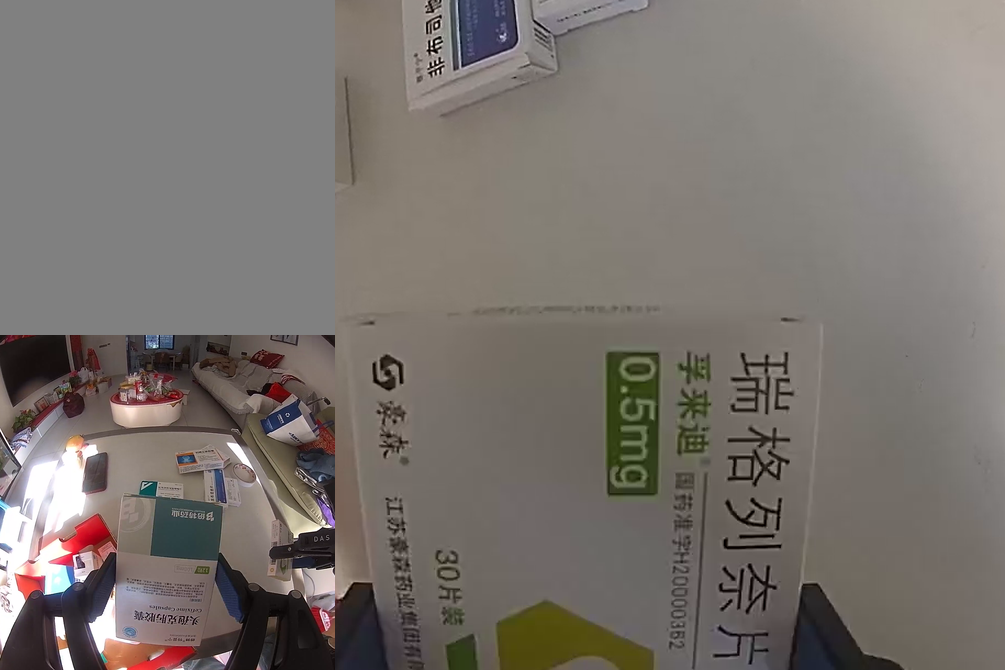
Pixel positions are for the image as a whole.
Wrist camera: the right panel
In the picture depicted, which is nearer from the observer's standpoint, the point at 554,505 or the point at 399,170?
the point at 554,505

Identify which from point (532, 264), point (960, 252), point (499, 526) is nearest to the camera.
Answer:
point (499, 526)

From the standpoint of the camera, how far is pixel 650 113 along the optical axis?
0.811 ft

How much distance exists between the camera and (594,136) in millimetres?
256

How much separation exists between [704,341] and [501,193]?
199mm

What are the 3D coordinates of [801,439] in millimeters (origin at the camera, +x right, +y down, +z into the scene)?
(20, 15, 100)

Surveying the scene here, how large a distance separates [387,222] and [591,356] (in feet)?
0.79

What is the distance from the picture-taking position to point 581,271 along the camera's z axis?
259 mm

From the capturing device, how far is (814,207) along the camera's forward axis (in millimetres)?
226

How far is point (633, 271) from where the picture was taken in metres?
0.25

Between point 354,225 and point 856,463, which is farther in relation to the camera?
point 354,225

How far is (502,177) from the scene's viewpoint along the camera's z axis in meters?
0.27

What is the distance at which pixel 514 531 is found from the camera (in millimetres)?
97

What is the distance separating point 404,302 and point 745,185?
0.16 m

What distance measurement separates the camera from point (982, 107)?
20.3 centimetres

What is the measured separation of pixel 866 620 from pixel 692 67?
0.685 feet

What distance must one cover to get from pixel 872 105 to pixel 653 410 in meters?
0.17

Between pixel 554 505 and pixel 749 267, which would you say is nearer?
pixel 554 505

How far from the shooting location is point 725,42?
9.27 inches

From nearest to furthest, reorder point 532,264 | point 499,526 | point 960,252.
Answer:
1. point 499,526
2. point 960,252
3. point 532,264

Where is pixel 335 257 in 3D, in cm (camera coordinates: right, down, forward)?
(-16.6, -4.3, 31.1)

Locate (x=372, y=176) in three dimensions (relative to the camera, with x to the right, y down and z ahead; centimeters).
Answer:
(-14.0, -8.0, 30.0)

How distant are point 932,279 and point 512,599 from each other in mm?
170
